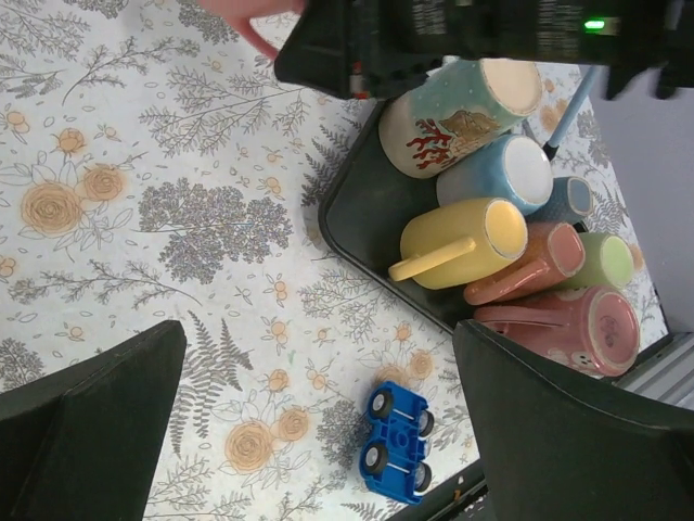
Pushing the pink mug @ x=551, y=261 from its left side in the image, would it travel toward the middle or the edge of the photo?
The edge
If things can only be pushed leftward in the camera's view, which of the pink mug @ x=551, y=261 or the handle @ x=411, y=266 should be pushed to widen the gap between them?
The handle
